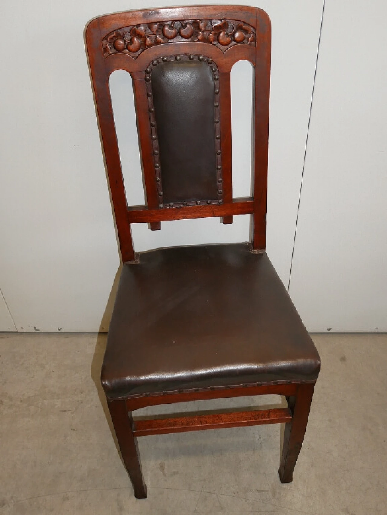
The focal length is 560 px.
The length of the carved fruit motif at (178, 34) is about 1.0 ft.
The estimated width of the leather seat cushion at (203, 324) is 1.3 ft.
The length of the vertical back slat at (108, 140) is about 1.8 ft.
